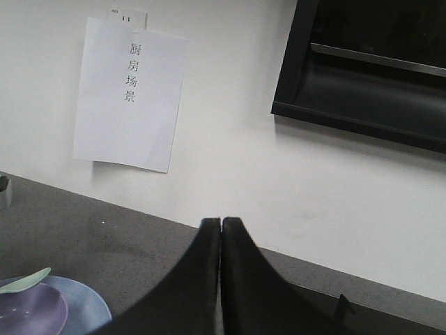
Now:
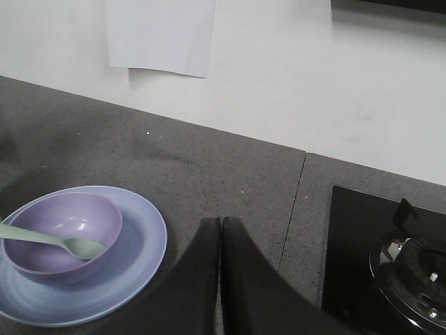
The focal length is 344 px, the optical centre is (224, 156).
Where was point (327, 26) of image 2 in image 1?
[272, 137]
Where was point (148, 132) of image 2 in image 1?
[103, 222]
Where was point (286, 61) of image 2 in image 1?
[238, 163]
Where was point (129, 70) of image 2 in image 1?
[93, 162]
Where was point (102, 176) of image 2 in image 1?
[51, 266]
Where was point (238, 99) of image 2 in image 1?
[194, 193]
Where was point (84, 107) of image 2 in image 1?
[42, 194]
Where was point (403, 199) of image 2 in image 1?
[342, 295]
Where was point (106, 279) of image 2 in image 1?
out of view
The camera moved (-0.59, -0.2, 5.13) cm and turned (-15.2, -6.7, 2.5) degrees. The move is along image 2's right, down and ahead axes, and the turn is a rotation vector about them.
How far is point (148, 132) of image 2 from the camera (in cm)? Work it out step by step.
In image 1: (103, 222)
Lens distortion: small
Without the rotation = (103, 222) rotated by (15.2, 6.7, -2.5) degrees = (149, 133)
Parallax in x = 149 − 148 = 1 px, too small to triangulate
Estimated depth ≈ 72.9 cm
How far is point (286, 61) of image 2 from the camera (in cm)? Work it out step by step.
In image 1: (238, 163)
Lens distortion: small
Without the rotation = (238, 163) rotated by (15.2, 6.7, -2.5) degrees = (278, 68)
Parallax in x = 278 − 286 = -8 px, too small to triangulate
Estimated depth ≈ 64.1 cm
